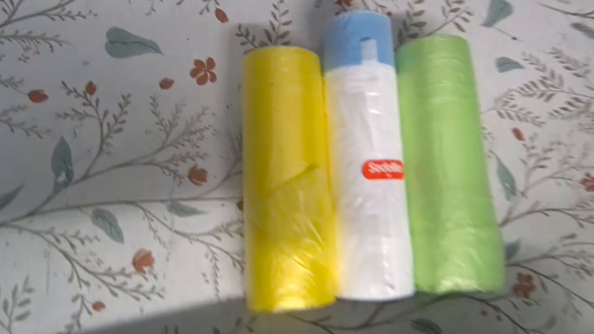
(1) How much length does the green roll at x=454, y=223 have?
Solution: 5.1 in
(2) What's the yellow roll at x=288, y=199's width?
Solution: 1.7 in
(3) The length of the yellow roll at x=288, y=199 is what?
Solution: 4.9 in
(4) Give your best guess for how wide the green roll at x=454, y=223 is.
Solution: 1.8 in
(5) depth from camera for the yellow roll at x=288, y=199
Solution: 7.5 in
